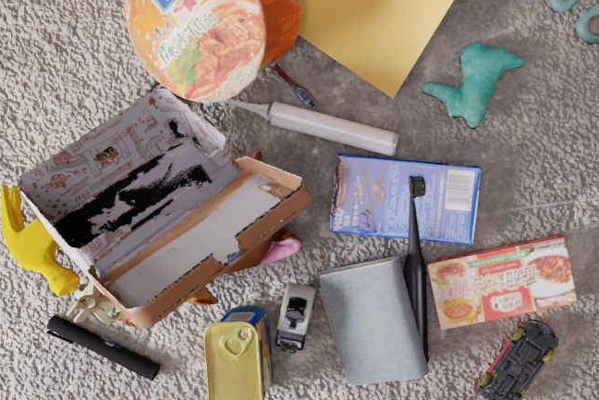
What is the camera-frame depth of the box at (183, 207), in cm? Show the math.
Edge pixels: (51, 157), (213, 302)
Real size across the view ≈ 19.7 cm
Size in pixels = √((213 - 51)² + (302 - 157)²) = 217 px
Focal length ≈ 850 px
Distance from the camera = focal length × real size / size in pixels = 850 × 19.7 / 217 = 77.2 cm
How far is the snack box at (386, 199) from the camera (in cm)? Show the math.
Edge pixels: (332, 193), (477, 206)
Real size across the view ≈ 15.7 cm
Size in pixels = √((477 - 332)² + (206 - 193)²) = 146 px
Distance from the camera = focal length × real size / size in pixels = 850 × 15.7 / 146 = 91.4 cm
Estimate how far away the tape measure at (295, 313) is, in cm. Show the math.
Edge pixels: (302, 284), (286, 350)
Real size across the view ≈ 7.3 cm
Size in pixels = √((302 - 286)² + (350 - 284)²) = 68 px
Distance from the camera = focal length × real size / size in pixels = 850 × 7.3 / 68 = 91.2 cm
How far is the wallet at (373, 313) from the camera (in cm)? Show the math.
Edge pixels: (358, 263), (391, 381)
Real size across the view ≈ 13.2 cm
Size in pixels = √((391 - 358)² + (381 - 263)²) = 123 px
Distance from the camera = focal length × real size / size in pixels = 850 × 13.2 / 123 = 91.2 cm
